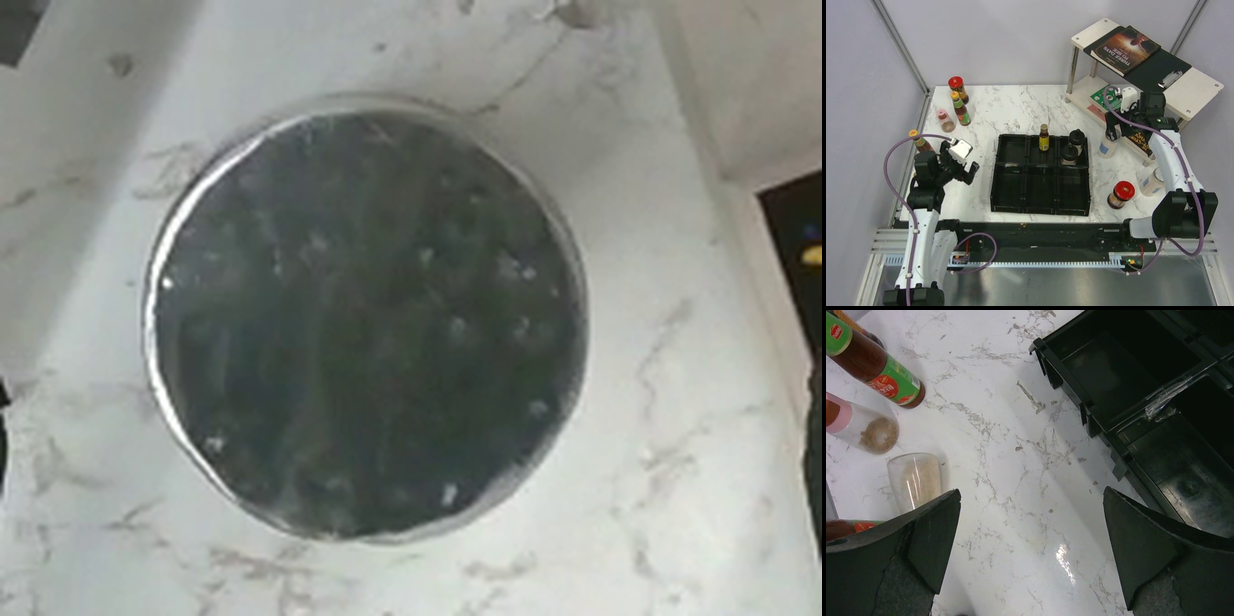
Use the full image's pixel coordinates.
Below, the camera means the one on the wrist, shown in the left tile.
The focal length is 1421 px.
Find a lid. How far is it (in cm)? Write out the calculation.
Position in the image: (367, 320)
Edges: (207, 168), (521, 481)
Apparent span = √((521 − 207)² + (481 − 168)²) = 443 px
Actual span ≈ 5.6 cm
Distance = focal length × actual span / apparent span = 1421 × 5.6 / 443 = 18.0 cm
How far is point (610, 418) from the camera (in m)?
0.334
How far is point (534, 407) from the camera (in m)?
0.180
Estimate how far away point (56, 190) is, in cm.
32.4
